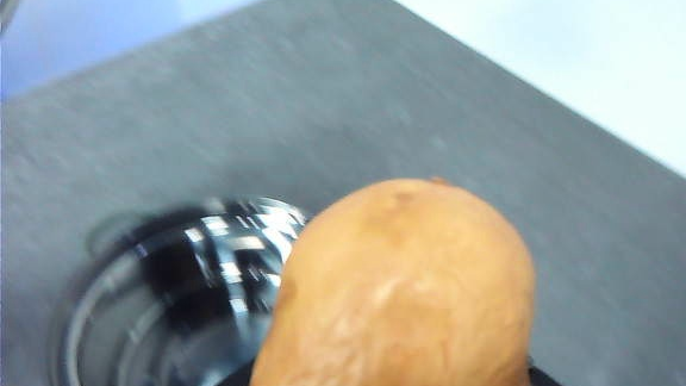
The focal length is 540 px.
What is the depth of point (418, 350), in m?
0.083
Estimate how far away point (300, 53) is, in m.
0.810
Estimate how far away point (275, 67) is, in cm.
78.4
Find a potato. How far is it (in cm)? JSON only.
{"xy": [392, 367], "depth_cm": 8.2}
